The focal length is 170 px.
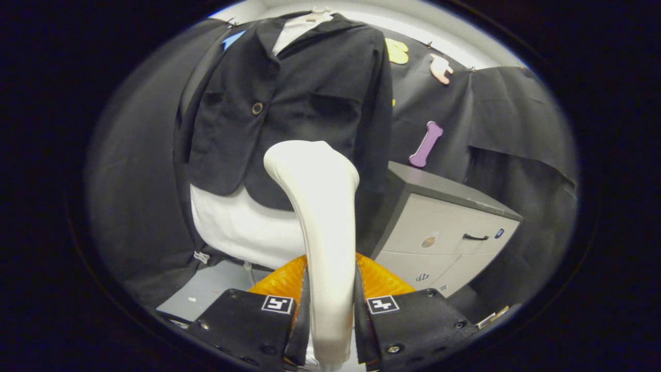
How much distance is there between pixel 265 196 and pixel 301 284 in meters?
0.241

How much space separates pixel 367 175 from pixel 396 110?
589 mm

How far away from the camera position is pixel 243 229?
0.307 metres

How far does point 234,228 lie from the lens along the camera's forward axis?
0.307 meters

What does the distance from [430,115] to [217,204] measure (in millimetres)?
1012

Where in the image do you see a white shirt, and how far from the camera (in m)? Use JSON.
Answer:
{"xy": [243, 228], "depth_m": 0.307}

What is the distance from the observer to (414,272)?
0.351m

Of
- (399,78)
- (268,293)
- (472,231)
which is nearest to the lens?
(268,293)

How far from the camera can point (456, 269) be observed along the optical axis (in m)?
0.353

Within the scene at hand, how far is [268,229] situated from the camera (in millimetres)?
311

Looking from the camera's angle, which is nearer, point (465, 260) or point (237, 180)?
point (237, 180)

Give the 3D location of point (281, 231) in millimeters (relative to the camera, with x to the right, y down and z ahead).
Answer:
(-109, 99, 314)

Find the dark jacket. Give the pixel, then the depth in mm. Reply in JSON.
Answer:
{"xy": [289, 97], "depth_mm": 252}

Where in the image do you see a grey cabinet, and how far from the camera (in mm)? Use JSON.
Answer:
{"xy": [443, 228], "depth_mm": 299}

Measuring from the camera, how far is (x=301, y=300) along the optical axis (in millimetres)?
68

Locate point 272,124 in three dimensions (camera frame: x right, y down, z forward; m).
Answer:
(-0.114, -0.135, 0.268)

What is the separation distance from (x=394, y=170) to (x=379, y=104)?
174 mm

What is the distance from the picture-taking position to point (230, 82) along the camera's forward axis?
0.742ft

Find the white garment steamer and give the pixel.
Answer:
(320,206)

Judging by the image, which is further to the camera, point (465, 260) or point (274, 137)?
point (465, 260)

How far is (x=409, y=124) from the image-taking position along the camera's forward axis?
2.409 ft
